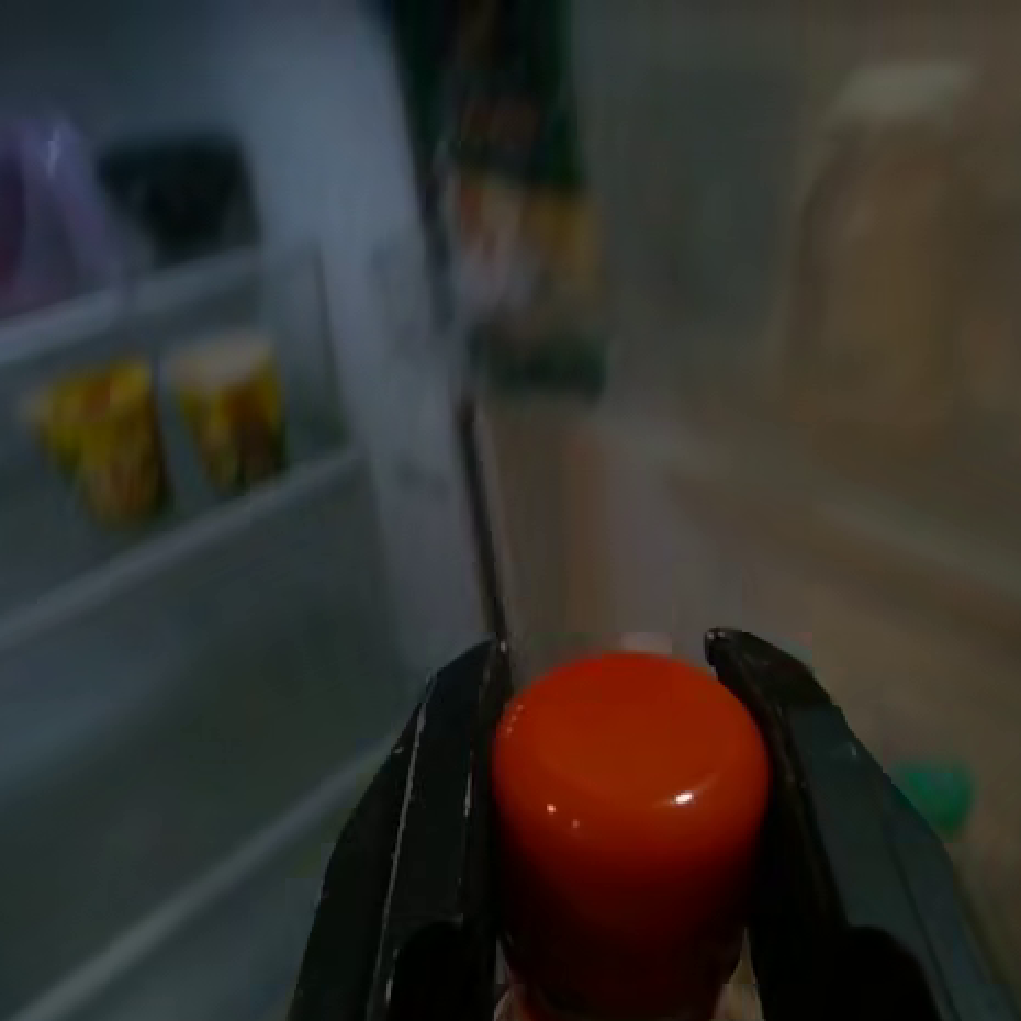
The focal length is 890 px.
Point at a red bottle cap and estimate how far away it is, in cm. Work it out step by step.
Position in the image: (631, 769)
Opposite edges: (502, 857), (754, 840)
Apparent size = √((754 - 502)² + (857 - 840)²) = 253 px
Real size ≈ 2.1 cm
Depth = focal length · real size / apparent size = 890 · 2.1 / 253 = 7.4 cm
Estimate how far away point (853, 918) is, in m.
0.064
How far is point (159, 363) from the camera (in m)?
0.594
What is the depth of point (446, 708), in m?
0.084
